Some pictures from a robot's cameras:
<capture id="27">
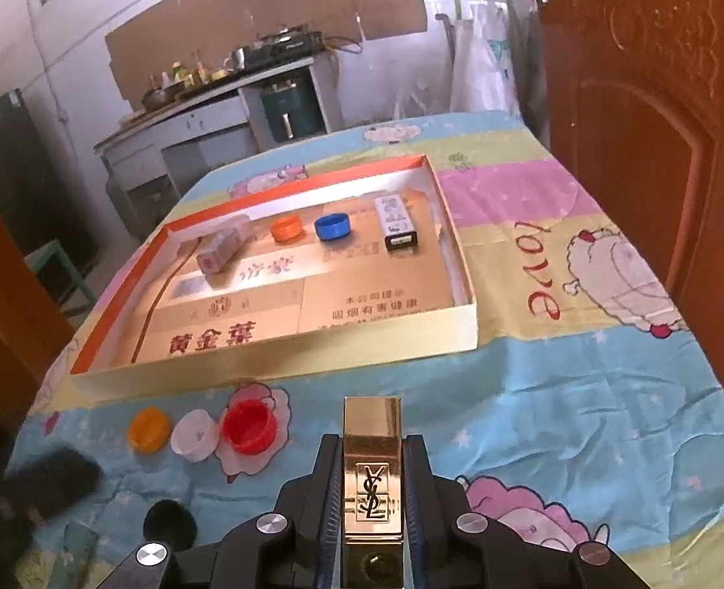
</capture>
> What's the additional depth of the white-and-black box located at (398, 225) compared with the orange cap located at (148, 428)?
8.7 cm
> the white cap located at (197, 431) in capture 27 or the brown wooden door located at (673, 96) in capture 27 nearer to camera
The white cap
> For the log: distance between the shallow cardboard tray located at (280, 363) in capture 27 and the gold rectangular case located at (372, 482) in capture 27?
13.3 cm
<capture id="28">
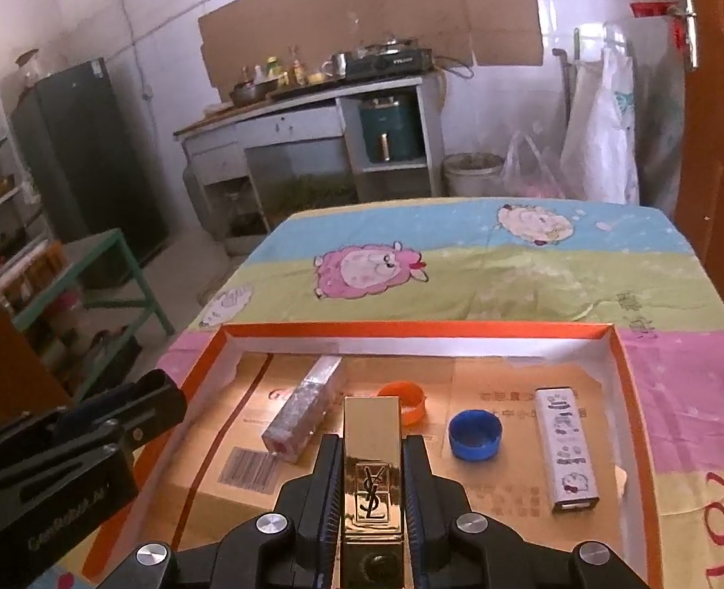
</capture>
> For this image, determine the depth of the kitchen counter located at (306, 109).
149.7 cm
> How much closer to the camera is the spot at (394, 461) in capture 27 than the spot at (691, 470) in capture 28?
4.8 cm
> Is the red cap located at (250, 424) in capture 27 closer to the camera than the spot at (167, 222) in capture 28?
Yep
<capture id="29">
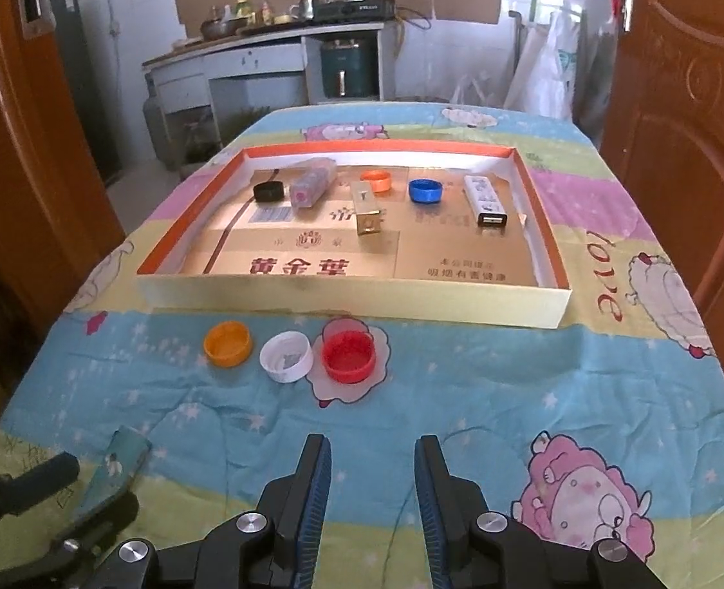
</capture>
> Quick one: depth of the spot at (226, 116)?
182.9 cm
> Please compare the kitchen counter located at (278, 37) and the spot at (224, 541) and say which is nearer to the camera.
The spot at (224, 541)
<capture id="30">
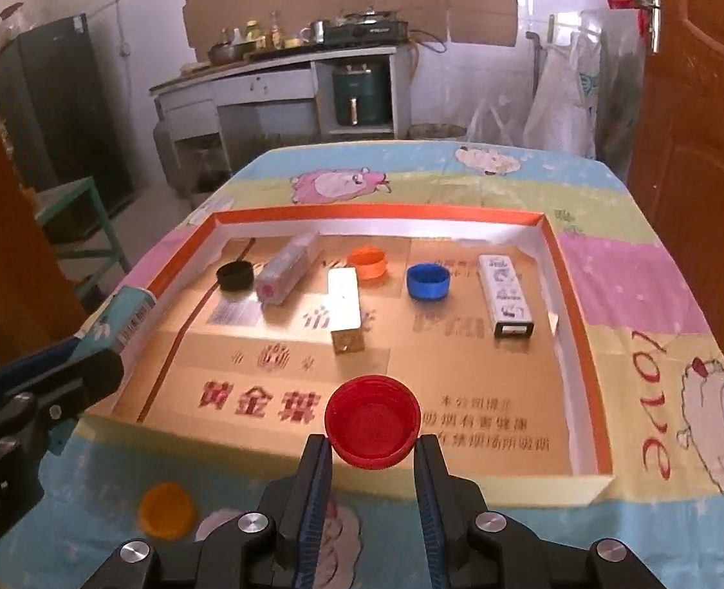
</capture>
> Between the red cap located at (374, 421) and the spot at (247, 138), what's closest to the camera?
The red cap located at (374, 421)
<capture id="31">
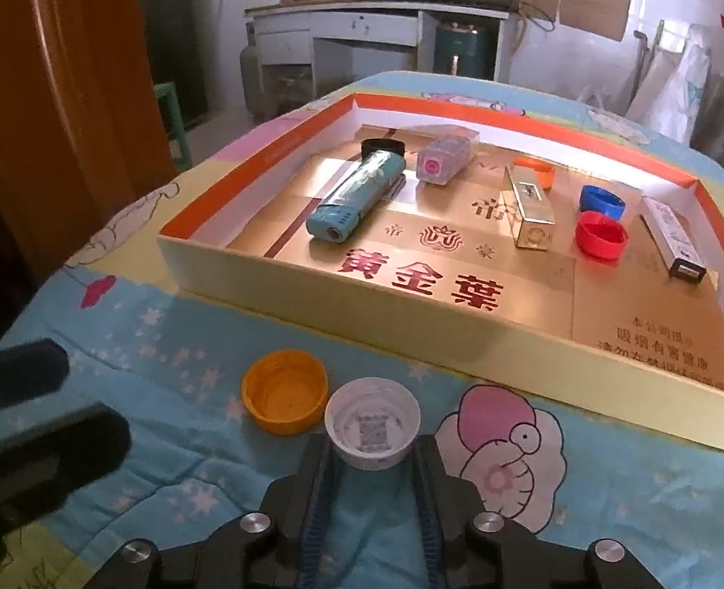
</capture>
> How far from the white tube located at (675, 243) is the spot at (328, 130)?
25.3 cm
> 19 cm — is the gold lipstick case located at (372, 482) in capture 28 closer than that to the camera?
Yep
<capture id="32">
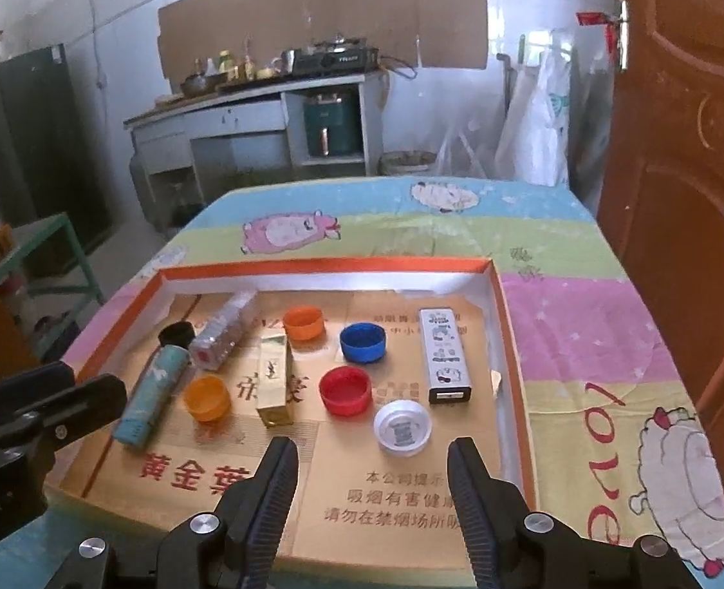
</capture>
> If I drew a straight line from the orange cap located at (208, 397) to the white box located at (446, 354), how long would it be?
15.4 cm
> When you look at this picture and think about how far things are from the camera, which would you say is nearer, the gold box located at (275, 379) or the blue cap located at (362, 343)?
The gold box
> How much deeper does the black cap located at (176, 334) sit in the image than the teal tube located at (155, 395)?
5.0 cm
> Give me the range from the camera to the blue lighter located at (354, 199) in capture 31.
20.8 cm
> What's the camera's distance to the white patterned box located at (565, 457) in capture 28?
17.6 cm
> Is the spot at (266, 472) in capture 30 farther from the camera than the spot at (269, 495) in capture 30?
Yep
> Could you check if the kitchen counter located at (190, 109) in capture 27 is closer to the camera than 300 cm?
Yep
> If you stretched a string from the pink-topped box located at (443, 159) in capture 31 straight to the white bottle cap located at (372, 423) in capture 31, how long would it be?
16.4 cm
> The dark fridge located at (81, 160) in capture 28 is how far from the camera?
191.1 cm
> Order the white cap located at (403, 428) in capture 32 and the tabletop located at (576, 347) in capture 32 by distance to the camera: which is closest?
The white cap
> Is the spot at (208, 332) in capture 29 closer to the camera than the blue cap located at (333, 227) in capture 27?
Yep
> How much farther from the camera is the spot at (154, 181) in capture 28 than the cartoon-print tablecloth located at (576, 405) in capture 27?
234.8 cm
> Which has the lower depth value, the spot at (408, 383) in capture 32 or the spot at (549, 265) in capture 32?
The spot at (408, 383) in capture 32
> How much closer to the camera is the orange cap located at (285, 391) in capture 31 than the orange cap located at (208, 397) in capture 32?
10.0 cm
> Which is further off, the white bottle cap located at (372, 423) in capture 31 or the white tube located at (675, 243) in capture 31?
The white tube
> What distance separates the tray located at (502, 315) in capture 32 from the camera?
25.0 cm
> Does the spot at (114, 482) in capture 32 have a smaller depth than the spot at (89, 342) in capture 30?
Nope
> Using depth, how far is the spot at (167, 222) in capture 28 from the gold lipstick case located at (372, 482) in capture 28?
305.5 cm
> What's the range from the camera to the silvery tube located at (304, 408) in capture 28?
23.3 cm
